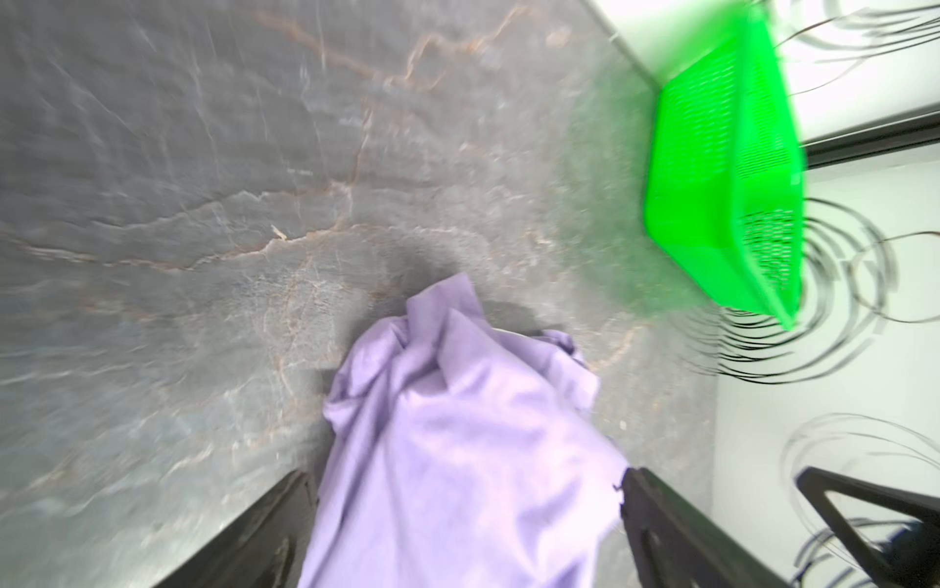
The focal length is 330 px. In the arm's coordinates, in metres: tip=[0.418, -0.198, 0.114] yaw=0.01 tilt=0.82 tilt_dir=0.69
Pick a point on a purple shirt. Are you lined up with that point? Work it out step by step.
Purple shirt: at (458, 458)
Spot straight below the gripper: (355, 409)
Error right in the picture ≈ 0.050 m
Error up in the picture ≈ -0.030 m
Picture right, in the arm's axes = (cos(yaw), sin(yaw)) = (cos(0.01), sin(0.01)) = (1.000, 0.010)
Picture up, in the arm's axes = (-sin(yaw), cos(yaw)) = (-0.010, 1.000)
Move = error right * picture right + error up * picture up = 0.050 * (1.000, 0.010) + (-0.030) * (-0.010, 1.000) = (0.050, -0.029) m
Goal = tip + move = (0.418, -0.198) + (0.050, -0.029) = (0.468, -0.227) m
Length of the move = sqrt(0.050^2 + (-0.029)^2) = 0.058 m
Lined up (within 0.02 m)? 0.058 >= 0.02, so no
